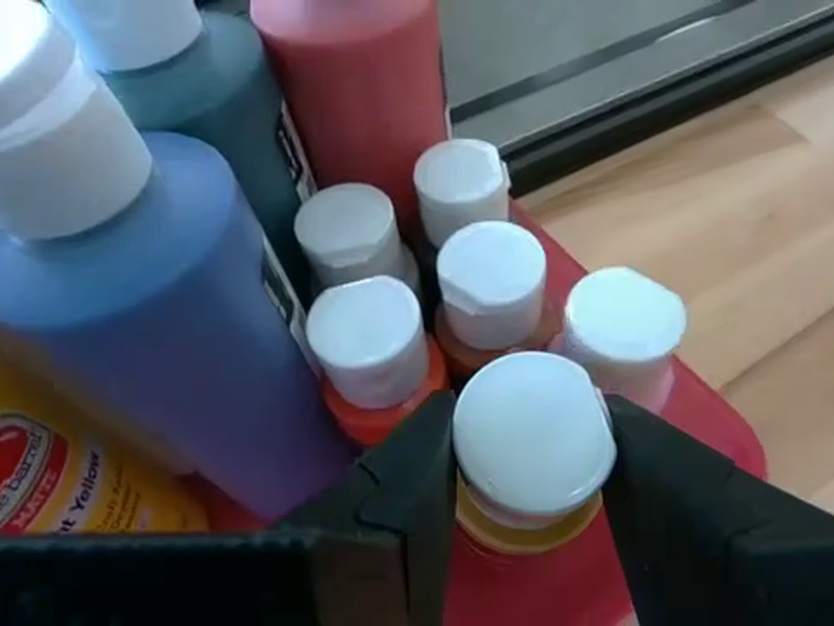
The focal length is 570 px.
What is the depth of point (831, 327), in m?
0.239
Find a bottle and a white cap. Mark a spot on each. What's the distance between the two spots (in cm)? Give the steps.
Bottle: at (113, 254), depth ≈ 9.3 cm
White cap: at (369, 345), depth ≈ 12.6 cm
Offset in the image plane ≈ 4.0 cm
Depth offset = 12.6 - 9.3 = 3.3 cm
Total distance = √(offset in the image plane² + depth offset²) = √(4.0² + 3.3²) = 5.2 cm
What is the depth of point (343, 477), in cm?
7.2
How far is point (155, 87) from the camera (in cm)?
12.2
